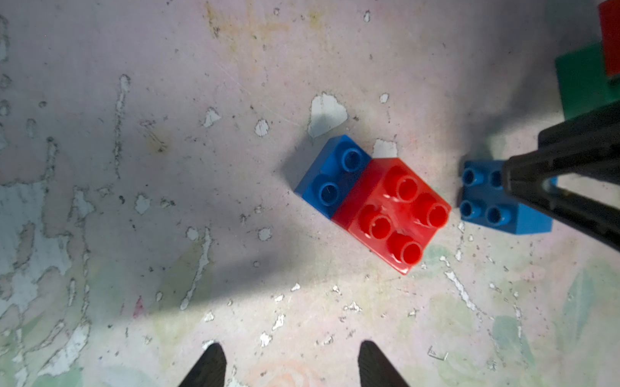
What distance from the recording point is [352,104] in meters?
0.126

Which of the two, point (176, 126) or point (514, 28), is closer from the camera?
point (176, 126)

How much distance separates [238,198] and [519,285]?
0.578ft

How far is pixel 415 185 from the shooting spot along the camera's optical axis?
96mm

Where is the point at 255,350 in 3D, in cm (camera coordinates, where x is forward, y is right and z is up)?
(13.0, -2.9, -7.7)

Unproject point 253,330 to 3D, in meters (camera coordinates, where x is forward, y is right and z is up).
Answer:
(0.129, -0.029, -0.066)

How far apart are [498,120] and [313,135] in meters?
0.102

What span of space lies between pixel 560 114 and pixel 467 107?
60 millimetres

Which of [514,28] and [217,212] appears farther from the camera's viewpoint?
[514,28]

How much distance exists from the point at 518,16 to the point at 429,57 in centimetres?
5.2

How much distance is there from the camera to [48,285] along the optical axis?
0.104 m

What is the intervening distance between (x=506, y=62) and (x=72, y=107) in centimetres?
20.5

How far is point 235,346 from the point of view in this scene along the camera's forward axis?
12.7 centimetres

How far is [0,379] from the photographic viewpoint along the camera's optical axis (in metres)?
0.103

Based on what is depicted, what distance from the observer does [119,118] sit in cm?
10.3

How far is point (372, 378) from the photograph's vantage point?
2.99 inches

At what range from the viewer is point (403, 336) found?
15.1cm

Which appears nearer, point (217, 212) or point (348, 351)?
point (217, 212)

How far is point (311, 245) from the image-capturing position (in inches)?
5.14

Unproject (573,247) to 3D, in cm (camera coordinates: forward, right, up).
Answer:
(17.3, 16.3, -3.1)

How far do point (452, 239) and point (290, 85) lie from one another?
0.387 feet
